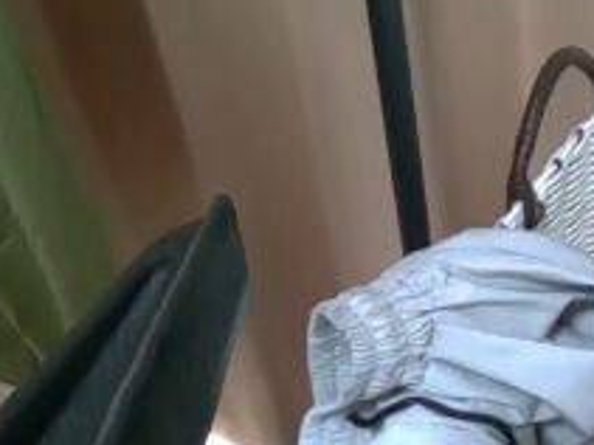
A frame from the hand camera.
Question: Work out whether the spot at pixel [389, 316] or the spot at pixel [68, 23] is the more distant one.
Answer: The spot at pixel [68, 23].

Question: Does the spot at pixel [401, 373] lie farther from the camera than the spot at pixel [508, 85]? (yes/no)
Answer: No.

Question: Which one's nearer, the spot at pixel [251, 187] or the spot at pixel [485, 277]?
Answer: The spot at pixel [485, 277].

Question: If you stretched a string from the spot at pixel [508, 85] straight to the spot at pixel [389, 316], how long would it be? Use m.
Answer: Around 0.424 meters.

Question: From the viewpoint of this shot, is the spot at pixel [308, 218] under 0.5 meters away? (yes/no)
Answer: No.

